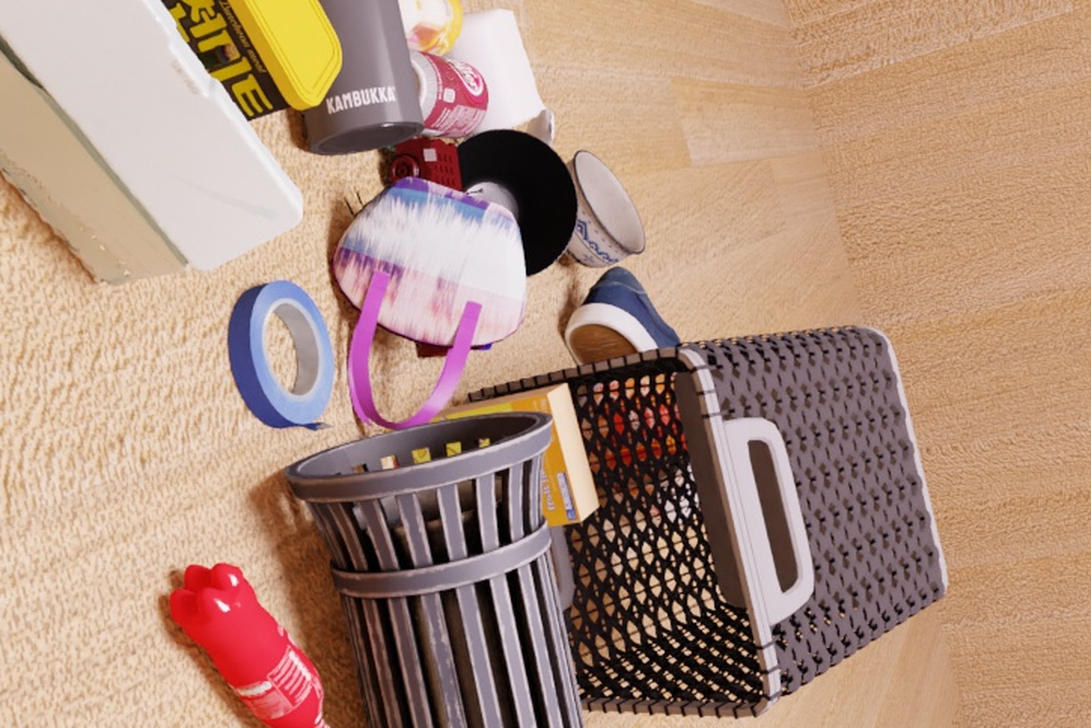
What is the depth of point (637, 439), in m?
1.236
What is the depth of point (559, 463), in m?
0.944
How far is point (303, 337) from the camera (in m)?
0.856
